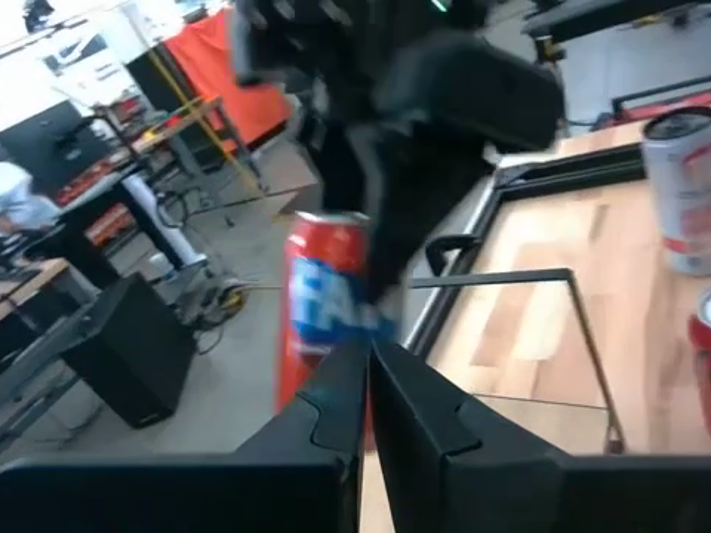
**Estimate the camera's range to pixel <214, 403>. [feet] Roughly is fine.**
7

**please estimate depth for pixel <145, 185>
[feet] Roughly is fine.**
11

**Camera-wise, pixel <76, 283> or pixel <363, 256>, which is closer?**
pixel <363, 256>

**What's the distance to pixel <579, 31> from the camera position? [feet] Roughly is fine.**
3

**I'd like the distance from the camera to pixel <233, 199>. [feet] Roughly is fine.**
16

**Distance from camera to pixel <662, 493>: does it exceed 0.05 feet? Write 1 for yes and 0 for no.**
1

